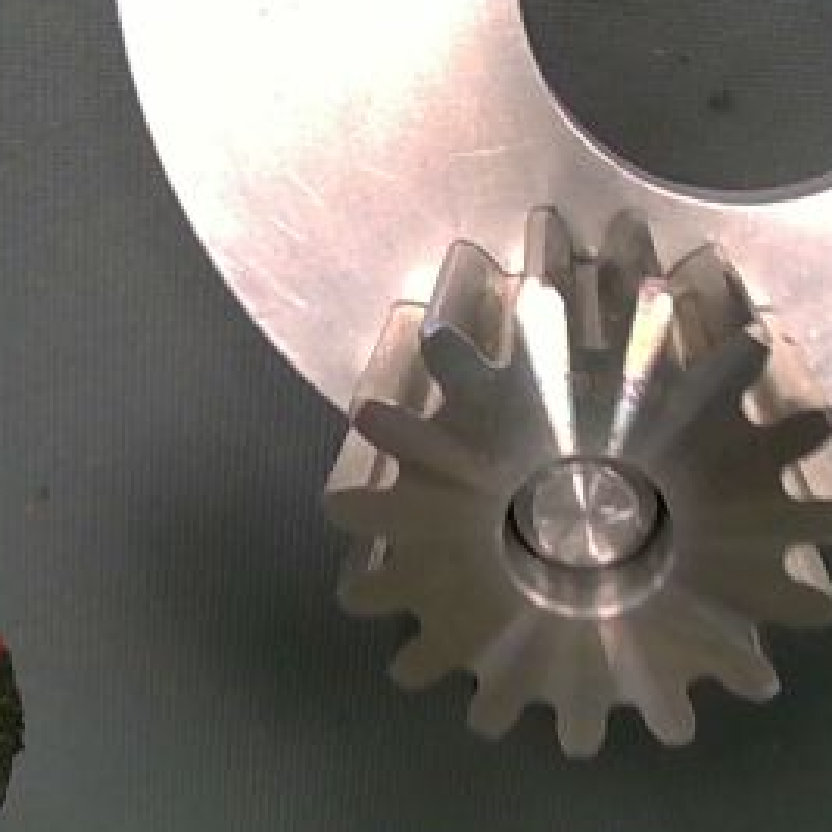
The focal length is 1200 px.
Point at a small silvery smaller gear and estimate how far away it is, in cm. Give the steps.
Location: (587, 481)
Opposite edges: (352, 411), (816, 554)
Span in pixels = sqrt((816 - 352)^2 + (554 - 411)^2) = 486 px
Physical span: about 4.6 cm
Distance from the camera = focal length * physical span / span in pixels = 1200 * 4.6 / 486 = 11.4 cm
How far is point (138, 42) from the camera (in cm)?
12.6
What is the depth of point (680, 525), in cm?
11.0
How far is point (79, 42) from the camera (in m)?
0.134
